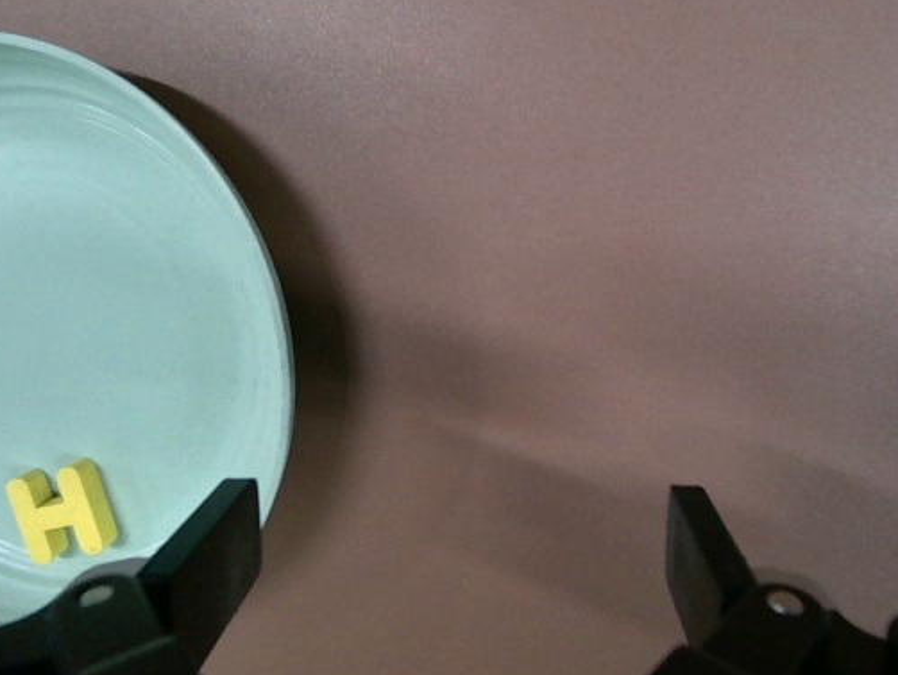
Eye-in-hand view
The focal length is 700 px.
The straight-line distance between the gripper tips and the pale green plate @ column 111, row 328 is 14.5 cm.
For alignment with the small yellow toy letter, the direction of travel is left.
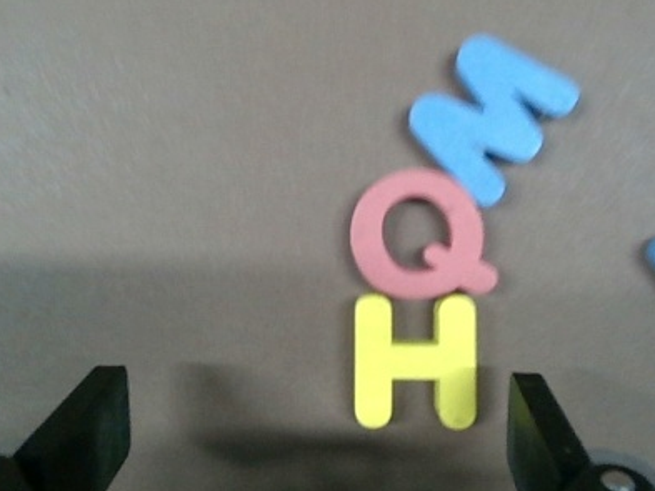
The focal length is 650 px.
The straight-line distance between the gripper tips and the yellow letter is 3.5 cm.
